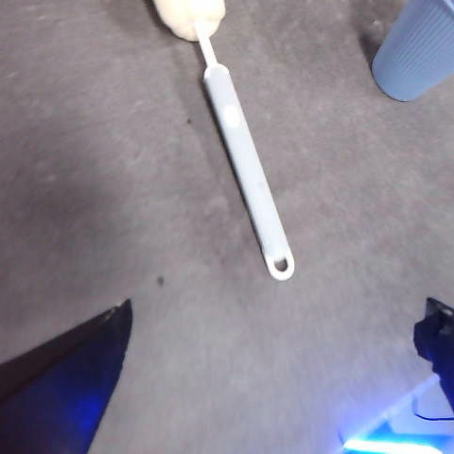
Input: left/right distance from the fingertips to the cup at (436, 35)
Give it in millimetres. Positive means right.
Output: 114
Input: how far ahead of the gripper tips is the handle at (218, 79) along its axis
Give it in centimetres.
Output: 22.1
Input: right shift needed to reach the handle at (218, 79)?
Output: No
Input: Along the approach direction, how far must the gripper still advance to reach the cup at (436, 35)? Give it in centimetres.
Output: 22.6
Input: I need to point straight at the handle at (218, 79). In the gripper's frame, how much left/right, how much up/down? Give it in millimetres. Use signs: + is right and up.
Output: (-45, 63)
